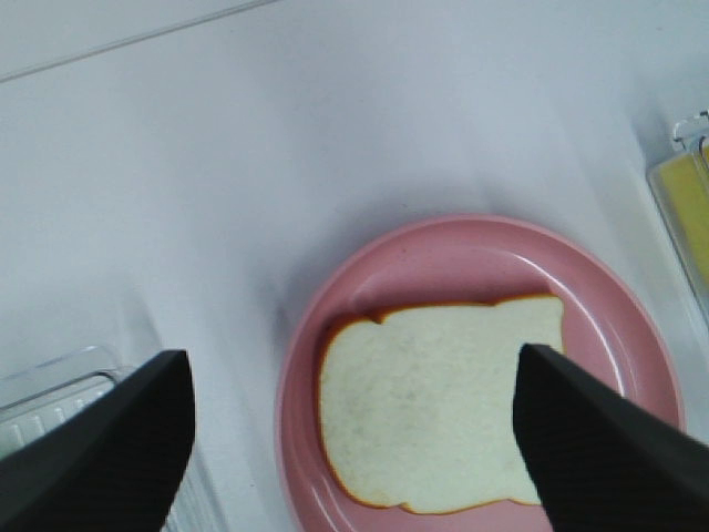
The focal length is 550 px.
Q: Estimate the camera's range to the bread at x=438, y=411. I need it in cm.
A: 27.3
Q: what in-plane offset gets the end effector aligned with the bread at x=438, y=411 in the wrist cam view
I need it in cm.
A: right: 4.5 / down: 10.4
